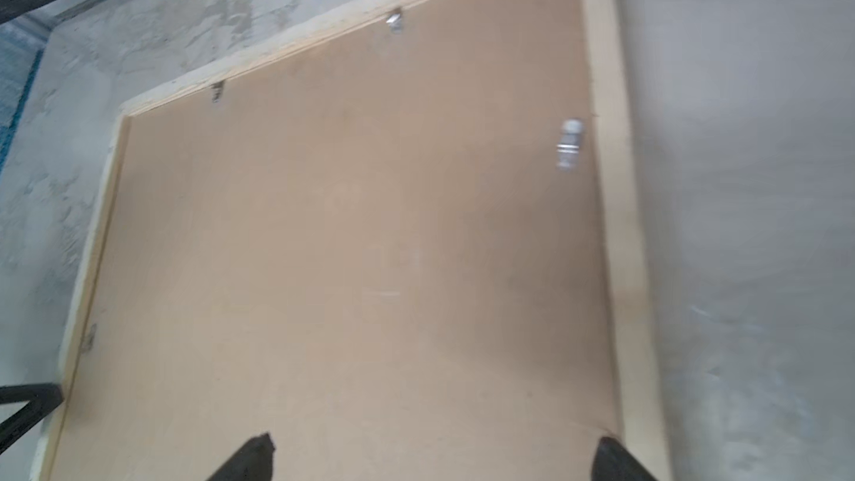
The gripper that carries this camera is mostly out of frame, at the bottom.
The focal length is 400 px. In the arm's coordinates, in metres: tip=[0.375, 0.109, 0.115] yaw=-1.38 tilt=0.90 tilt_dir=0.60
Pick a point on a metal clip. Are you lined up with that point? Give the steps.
Metal clip: at (573, 127)
Spot straight below the gripper: (524, 428)
Offset right in the image: about 0.037 m
Offset up in the image: about 0.130 m
Image right, in the arm's axes = (cos(yaw), sin(yaw)) = (cos(-1.38), sin(-1.38)) = (0.190, -0.982)
Image up, in the arm's axes = (-sin(yaw), cos(yaw)) = (0.982, 0.190)
Move = offset right * image right + offset up * image up = 0.037 * (0.190, -0.982) + 0.130 * (0.982, 0.190) = (0.135, -0.012) m
Goal = tip + move = (0.375, 0.109) + (0.135, -0.012) = (0.510, 0.097) m
Distance to move = sqrt(0.135^2 + (-0.012)^2) = 0.136 m
Lined up (within 0.02 m)? 0.136 >= 0.02, so no
